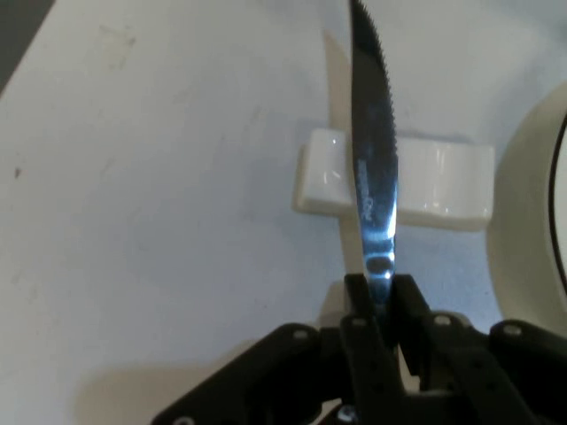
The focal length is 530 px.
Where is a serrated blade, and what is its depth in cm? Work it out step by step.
Location: (375, 157)
Endpoints: (352, 153), (396, 152)
Apparent size = √((396 - 352)² + (153 - 152)²) = 44 px
Actual size ≈ 1.4 cm
Distance = focal length × actual size / apparent size = 530 × 1.4 / 44 = 16.9 cm
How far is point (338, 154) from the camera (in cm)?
22.1
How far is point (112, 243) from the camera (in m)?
0.227
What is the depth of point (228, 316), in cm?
21.7
